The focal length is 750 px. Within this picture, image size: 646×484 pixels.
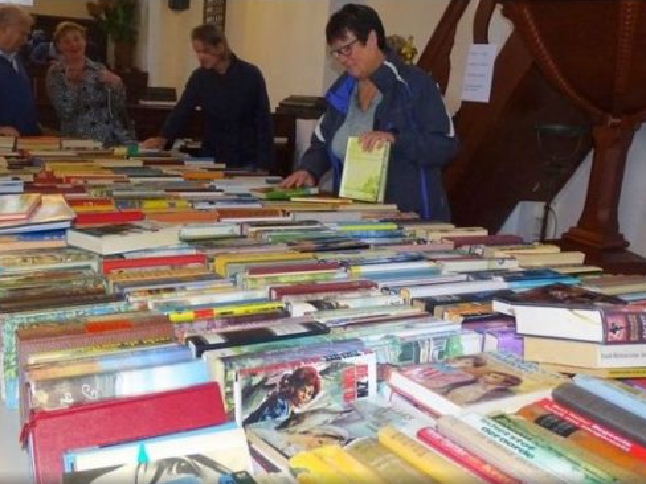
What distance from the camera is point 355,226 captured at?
6.47 feet

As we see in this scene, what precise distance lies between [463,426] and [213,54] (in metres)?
3.32

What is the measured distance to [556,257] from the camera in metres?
1.76

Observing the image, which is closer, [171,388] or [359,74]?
[171,388]

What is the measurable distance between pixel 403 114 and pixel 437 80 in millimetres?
1638

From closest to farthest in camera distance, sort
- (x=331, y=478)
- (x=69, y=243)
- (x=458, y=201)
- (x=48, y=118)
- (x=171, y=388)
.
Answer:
(x=331, y=478) → (x=171, y=388) → (x=69, y=243) → (x=458, y=201) → (x=48, y=118)

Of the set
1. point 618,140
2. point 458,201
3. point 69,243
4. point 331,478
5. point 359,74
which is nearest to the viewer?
point 331,478

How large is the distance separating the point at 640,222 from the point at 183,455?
330 cm

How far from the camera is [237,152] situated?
419 centimetres

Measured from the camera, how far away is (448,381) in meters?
1.05

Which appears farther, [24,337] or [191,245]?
[191,245]

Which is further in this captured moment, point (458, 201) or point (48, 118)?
point (48, 118)

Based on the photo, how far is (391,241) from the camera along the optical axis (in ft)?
6.11

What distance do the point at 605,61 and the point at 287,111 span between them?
277 cm

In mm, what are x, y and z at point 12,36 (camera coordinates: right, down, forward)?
(-1574, -1043, 3763)

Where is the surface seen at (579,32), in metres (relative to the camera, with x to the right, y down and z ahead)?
(1.02, -0.83, 2.97)

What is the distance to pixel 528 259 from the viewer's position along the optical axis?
1.74 metres

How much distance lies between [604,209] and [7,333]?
2569 mm

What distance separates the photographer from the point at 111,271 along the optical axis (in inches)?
57.4

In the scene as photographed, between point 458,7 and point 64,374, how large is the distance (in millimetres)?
3121

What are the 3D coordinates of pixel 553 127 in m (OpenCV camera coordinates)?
(1.05, -0.52, 3.39)

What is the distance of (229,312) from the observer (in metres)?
1.25

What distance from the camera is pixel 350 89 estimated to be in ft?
8.61
